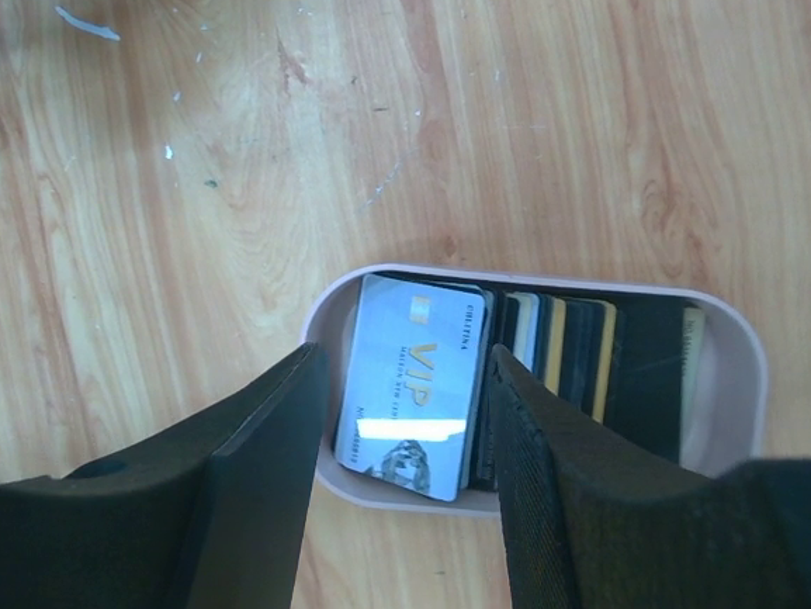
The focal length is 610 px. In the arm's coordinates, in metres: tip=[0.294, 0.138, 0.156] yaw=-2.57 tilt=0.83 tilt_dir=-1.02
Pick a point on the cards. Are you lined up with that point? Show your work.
Cards: pixel (415, 369)
Going straight down, the gripper lands at: (408, 318)
Error right in the image ≈ 0.003 m
Error up in the image ≈ -0.021 m
Image right, in the arm's axes = (cos(yaw), sin(yaw)) = (cos(-2.57), sin(-2.57)) = (-0.841, -0.541)
Image up, in the arm's axes = (-sin(yaw), cos(yaw)) = (0.541, -0.841)
Move = error right × image right + error up × image up = 0.003 × (-0.841, -0.541) + (-0.021) × (0.541, -0.841) = (-0.014, 0.016) m
Target = tip + move = (0.294, 0.138) + (-0.014, 0.016) = (0.280, 0.154) m
Length of the move = √((-0.014)² + 0.016²) = 0.021 m
Lined up (within 0.02 m)? 0.021 ≥ 0.02, so no
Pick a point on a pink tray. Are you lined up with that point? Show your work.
Pink tray: pixel (741, 369)
Going straight down, the gripper lands at: (408, 318)
Error right in the image ≈ 0.140 m
Error up in the image ≈ -0.022 m
Image right, in the arm's axes = (cos(yaw), sin(yaw)) = (cos(-2.57), sin(-2.57)) = (-0.841, -0.541)
Image up, in the arm's axes = (-sin(yaw), cos(yaw)) = (0.541, -0.841)
Move = error right × image right + error up × image up = 0.140 × (-0.841, -0.541) + (-0.022) × (0.541, -0.841) = (-0.130, -0.057) m
Target = tip + move = (0.294, 0.138) + (-0.130, -0.057) = (0.164, 0.081) m
Length of the move = √((-0.130)² + (-0.057)²) = 0.142 m
Lined up (within 0.02 m)? 0.142 ≥ 0.02, so no
